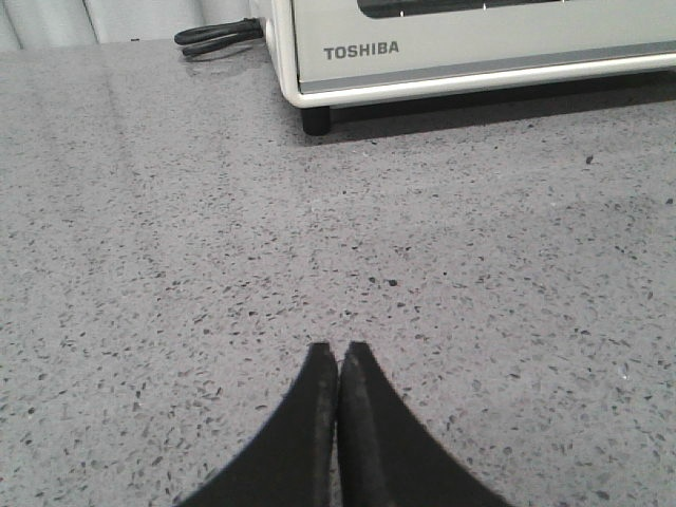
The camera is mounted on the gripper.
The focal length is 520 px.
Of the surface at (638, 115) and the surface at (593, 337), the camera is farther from the surface at (638, 115).
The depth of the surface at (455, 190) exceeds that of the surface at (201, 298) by 5.2 cm.
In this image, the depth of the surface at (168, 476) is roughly 14.6 cm.
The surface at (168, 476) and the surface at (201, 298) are 7.3 cm apart.
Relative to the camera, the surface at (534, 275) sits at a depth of 20.3 cm.
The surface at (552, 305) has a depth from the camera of 19.0 cm.
